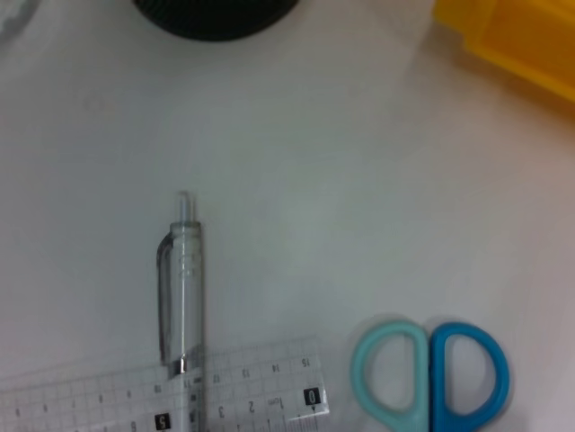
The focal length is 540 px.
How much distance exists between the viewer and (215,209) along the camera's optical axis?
20.0cm

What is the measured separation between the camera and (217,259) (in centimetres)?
19.7

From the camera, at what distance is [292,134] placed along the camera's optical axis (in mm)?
203

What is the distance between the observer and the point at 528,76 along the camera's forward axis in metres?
0.177

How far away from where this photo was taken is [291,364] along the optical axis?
19.1cm

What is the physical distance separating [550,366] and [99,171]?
175mm

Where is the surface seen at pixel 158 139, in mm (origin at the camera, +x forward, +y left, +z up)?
(204, 51, 29)

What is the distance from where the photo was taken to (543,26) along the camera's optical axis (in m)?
0.155

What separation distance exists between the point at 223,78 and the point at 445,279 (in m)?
0.111

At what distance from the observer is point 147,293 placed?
196mm

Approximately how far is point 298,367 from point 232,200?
0.211 ft

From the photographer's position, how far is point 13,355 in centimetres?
19.4

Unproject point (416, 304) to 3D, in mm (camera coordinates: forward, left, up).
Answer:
(193, -43, -31)

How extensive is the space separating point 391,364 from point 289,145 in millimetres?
87

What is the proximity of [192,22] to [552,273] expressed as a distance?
0.157 metres

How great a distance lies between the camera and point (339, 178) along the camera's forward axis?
0.200 metres

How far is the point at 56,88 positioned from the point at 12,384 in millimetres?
109

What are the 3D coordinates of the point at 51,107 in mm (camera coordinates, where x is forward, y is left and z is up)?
(207, 91, 41)
